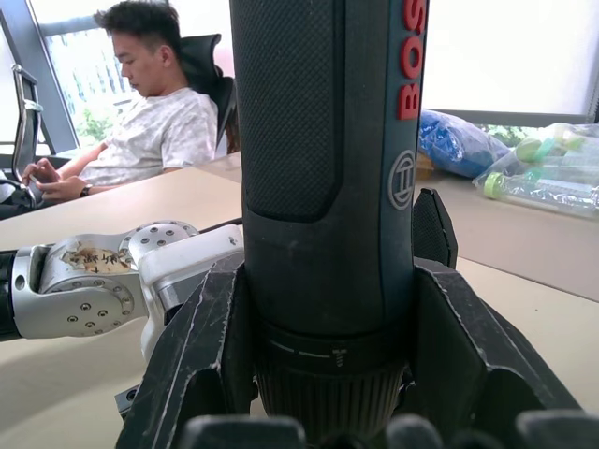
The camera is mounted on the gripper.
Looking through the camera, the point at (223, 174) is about 772 mm away.
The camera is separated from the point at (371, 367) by 75 mm.
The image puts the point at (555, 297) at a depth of 306 mm.
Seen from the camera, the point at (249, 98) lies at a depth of 67 mm.
